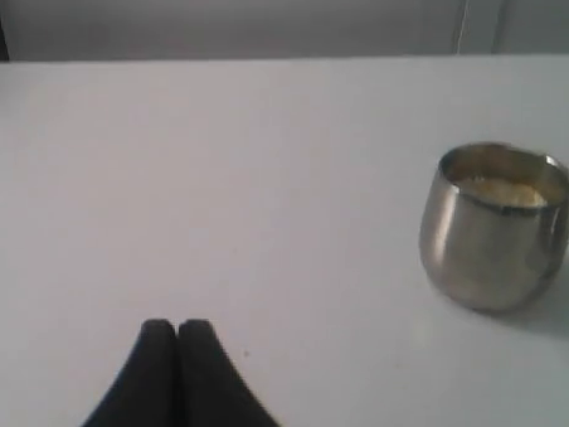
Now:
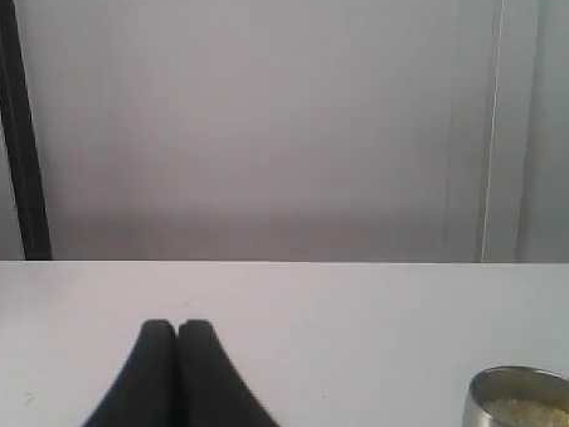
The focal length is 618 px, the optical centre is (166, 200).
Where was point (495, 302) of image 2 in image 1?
[468, 96]
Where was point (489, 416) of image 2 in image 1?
[456, 190]
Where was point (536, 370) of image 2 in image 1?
[509, 148]
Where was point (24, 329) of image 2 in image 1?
out of view
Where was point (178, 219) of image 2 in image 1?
[143, 24]
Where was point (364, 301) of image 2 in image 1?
[335, 99]
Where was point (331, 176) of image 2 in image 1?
out of view
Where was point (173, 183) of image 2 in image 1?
out of view
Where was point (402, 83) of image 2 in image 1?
out of view
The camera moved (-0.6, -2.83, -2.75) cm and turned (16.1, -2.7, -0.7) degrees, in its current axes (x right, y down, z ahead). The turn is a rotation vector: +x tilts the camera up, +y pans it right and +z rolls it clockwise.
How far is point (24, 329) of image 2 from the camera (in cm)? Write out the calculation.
Match in image 1: out of view, so can't triangulate
Depth by eye: about 63.4 cm
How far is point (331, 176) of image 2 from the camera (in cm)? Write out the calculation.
Match in image 1: out of view, so can't triangulate
Depth by eye: about 103.7 cm
